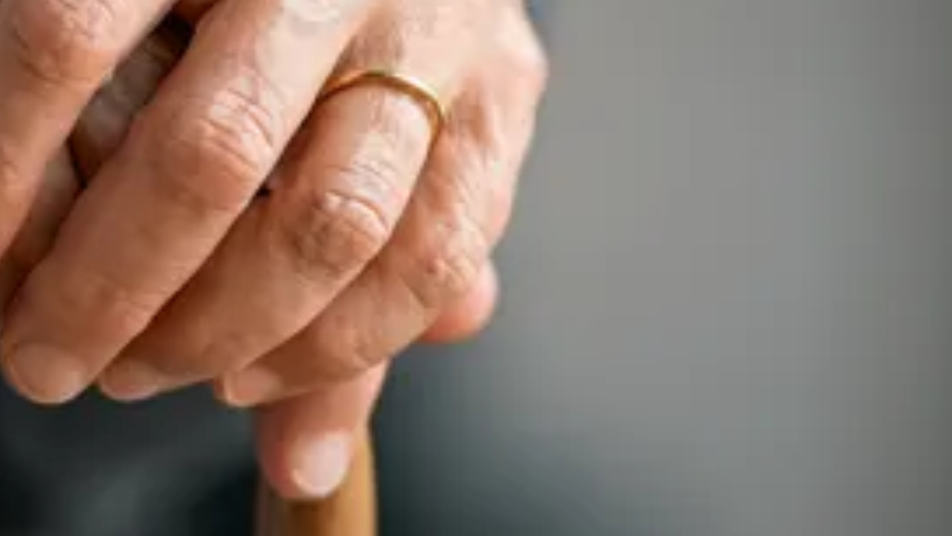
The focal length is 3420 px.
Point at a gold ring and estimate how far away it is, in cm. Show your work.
Position in the image: (397, 85)
Endpoints: (337, 75), (446, 110)
Apparent span = sqrt((446 - 337)**2 + (110 - 75)**2) = 114 px
Physical span ~ 2.0 cm
Depth = focal length * physical span / apparent span = 3420 * 2.0 / 114 = 60.0 cm
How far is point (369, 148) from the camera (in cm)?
59.0
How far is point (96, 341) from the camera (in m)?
0.597
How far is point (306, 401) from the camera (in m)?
0.636
